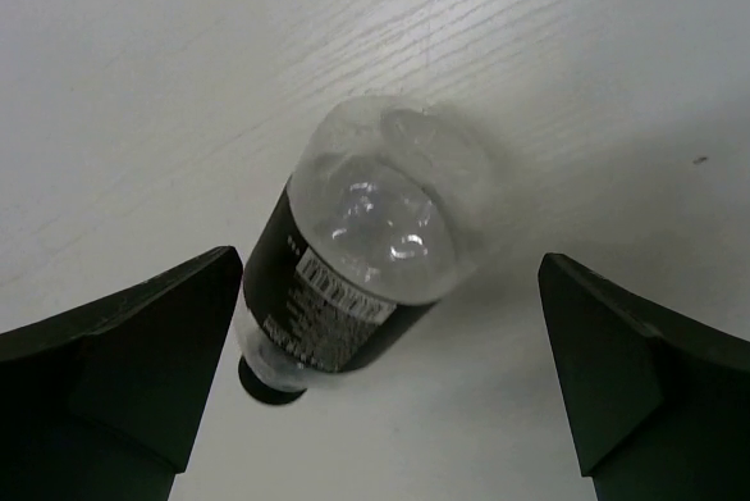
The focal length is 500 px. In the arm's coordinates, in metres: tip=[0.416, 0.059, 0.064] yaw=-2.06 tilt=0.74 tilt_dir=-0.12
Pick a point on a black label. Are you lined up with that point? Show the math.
Black label: at (323, 319)
Where the gripper would land if it went straight down: (388, 267)
Error right in the image ≈ -0.017 m
Error up in the image ≈ -0.015 m
Image right, in the arm's axes = (cos(yaw), sin(yaw)) = (cos(-2.06), sin(-2.06)) = (-0.470, -0.883)
Image up, in the arm's axes = (-sin(yaw), cos(yaw)) = (0.883, -0.470)
Move = error right * image right + error up * image up = -0.017 * (-0.470, -0.883) + (-0.015) * (0.883, -0.470) = (-0.005, 0.022) m
New position = tip + move = (0.416, 0.059) + (-0.005, 0.022) = (0.411, 0.081) m
Length of the move = sqrt((-0.005)^2 + 0.022^2) = 0.023 m
Lined up (within 0.02 m)? 0.023 >= 0.02, so no
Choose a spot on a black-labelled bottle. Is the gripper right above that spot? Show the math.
Black-labelled bottle: at (374, 232)
Where the gripper would land if it went straight down: (388, 267)
Error right in the image ≈ 0.001 m
Error up in the image ≈ 0.014 m
Image right, in the arm's axes = (cos(yaw), sin(yaw)) = (cos(-2.06), sin(-2.06)) = (-0.470, -0.883)
Image up, in the arm's axes = (-sin(yaw), cos(yaw)) = (0.883, -0.470)
Move = error right * image right + error up * image up = 0.001 * (-0.470, -0.883) + 0.014 * (0.883, -0.470) = (0.012, -0.007) m
New position = tip + move = (0.416, 0.059) + (0.012, -0.007) = (0.428, 0.052) m
Length of the move = sqrt(0.012^2 + (-0.007)^2) = 0.014 m
Lined up (within 0.02 m)? 0.014 < 0.02, so yes
